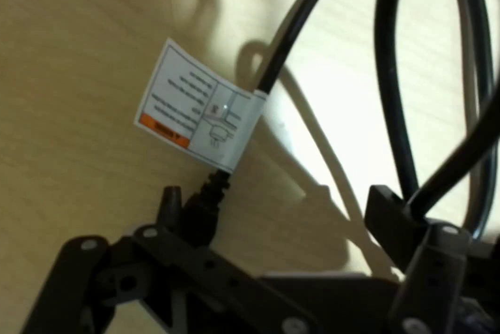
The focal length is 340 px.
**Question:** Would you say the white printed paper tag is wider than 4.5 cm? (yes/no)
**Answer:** Yes.

